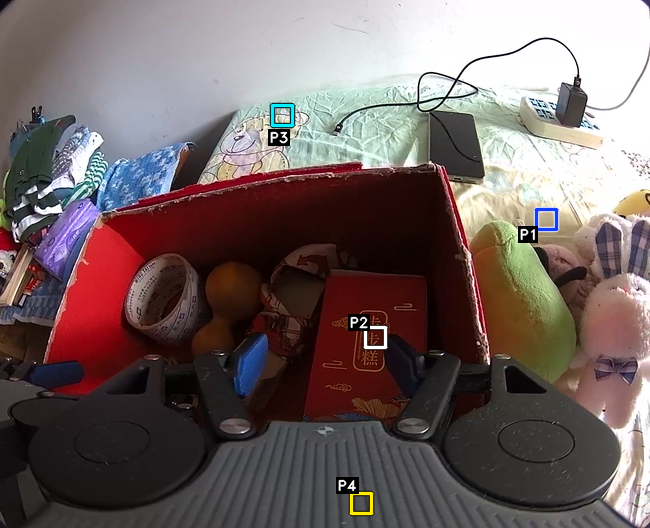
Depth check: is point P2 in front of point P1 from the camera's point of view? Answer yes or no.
Yes.
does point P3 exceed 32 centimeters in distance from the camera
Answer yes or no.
Yes.
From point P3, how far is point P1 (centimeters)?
~46.0 centimeters.
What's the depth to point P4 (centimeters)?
~3.7 centimeters.
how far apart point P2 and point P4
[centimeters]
~18.0 centimeters.
